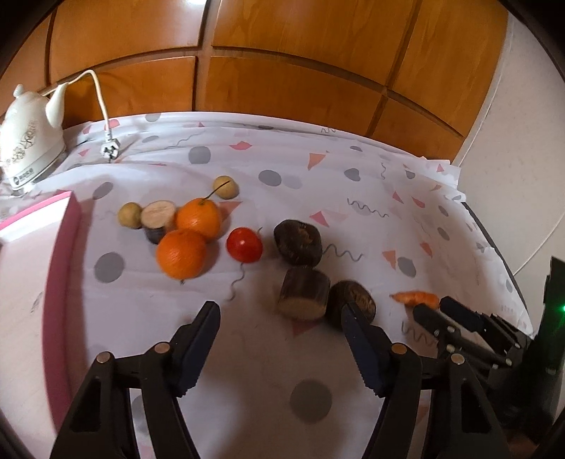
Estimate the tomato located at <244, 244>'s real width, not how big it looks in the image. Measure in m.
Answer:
About 0.030 m.
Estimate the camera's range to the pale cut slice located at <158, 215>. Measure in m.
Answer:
About 0.162 m.
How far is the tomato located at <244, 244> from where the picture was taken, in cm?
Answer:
About 16.8 cm.
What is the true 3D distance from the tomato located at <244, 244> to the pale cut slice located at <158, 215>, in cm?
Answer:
About 8.0 cm.
